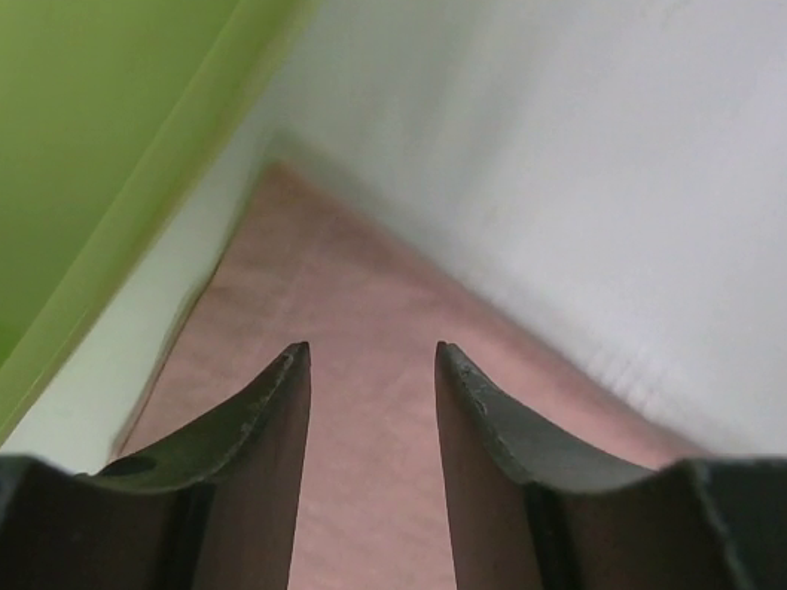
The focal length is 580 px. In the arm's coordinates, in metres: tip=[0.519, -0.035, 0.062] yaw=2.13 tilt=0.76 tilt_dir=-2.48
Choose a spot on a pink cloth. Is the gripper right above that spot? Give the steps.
Pink cloth: pixel (308, 272)
Where the gripper would land: (383, 326)
Gap right in the image ≈ -0.024 m
Gap up in the image ≈ 0.018 m
Image right, in the arm's axes = (cos(yaw), sin(yaw)) = (cos(2.13), sin(2.13)) = (-0.531, 0.848)
Image up, in the arm's axes = (-sin(yaw), cos(yaw)) = (-0.848, -0.531)
Move = gap right × image right + gap up × image up = -0.024 × (-0.531, 0.848) + 0.018 × (-0.848, -0.531) = (-0.003, -0.030) m
Target = tip + move = (0.519, -0.035) + (-0.003, -0.030) = (0.516, -0.065) m
Distance to move = √((-0.003)² + (-0.030)²) = 0.030 m
Lined up (within 0.02 m)? 0.030 ≥ 0.02, so no
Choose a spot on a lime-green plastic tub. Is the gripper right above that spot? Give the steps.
Lime-green plastic tub: pixel (78, 64)
Where the gripper would land: (383, 326)
Gap right in the image ≈ -0.102 m
Gap up in the image ≈ 0.088 m
Image right, in the arm's axes = (cos(yaw), sin(yaw)) = (cos(2.13), sin(2.13)) = (-0.531, 0.848)
Image up, in the arm's axes = (-sin(yaw), cos(yaw)) = (-0.848, -0.531)
Move = gap right × image right + gap up × image up = -0.102 × (-0.531, 0.848) + 0.088 × (-0.848, -0.531) = (-0.020, -0.133) m
Target = tip + move = (0.519, -0.035) + (-0.020, -0.133) = (0.499, -0.168) m
Distance to move = √((-0.020)² + (-0.133)²) = 0.134 m
Lined up (within 0.02 m)? 0.134 ≥ 0.02, so no
